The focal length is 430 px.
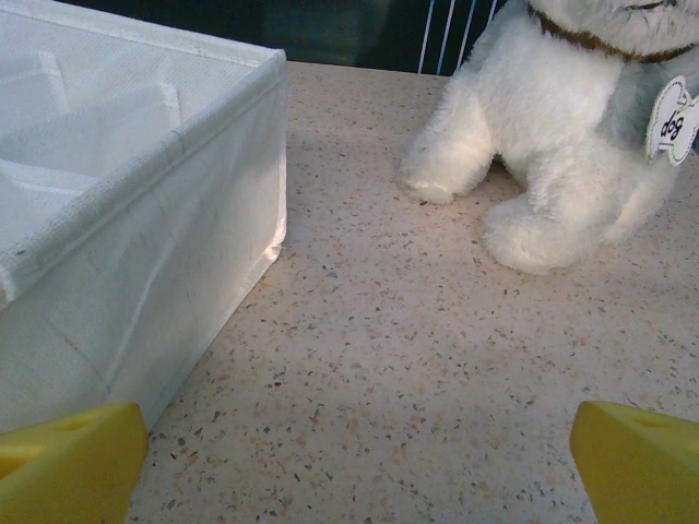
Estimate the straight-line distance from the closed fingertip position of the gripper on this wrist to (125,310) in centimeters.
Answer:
7.8

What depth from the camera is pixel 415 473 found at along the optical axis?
165mm

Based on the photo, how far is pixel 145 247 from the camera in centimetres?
12.5

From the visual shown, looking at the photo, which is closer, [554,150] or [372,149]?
[554,150]

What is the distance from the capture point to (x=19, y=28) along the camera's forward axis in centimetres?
17.4

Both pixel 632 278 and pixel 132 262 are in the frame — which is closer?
pixel 132 262

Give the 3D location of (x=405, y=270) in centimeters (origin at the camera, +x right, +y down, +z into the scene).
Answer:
(3.0, 0.2, 23.8)

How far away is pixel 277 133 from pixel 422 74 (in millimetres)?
289

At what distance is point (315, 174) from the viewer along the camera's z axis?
293 millimetres

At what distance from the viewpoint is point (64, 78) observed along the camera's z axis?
0.608ft

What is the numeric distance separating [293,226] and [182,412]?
122 millimetres

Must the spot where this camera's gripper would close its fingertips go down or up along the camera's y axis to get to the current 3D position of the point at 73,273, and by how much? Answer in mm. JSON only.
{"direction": "up", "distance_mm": 33}

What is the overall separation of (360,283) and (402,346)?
43 mm

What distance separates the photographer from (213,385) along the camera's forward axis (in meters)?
0.183

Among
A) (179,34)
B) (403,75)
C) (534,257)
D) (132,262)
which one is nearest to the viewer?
(132,262)

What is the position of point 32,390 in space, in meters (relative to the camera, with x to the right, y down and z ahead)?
(-0.075, 0.029, 0.099)

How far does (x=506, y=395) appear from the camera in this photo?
0.625 ft

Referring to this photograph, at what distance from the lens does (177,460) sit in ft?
0.528

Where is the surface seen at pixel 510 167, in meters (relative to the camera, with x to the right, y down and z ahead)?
(0.093, -0.058, 0.250)

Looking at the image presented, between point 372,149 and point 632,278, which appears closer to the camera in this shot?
point 632,278

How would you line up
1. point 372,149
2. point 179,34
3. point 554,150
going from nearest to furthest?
point 179,34 < point 554,150 < point 372,149

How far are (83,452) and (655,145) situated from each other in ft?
0.742

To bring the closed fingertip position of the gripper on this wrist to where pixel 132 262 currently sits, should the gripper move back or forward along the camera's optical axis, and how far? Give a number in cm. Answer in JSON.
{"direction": "forward", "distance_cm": 2.8}

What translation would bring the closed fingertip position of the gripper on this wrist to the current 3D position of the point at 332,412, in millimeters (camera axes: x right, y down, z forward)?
(-9, 26, 86)

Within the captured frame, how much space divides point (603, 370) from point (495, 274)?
71mm

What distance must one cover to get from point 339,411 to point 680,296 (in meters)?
0.208

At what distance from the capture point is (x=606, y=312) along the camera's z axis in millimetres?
229
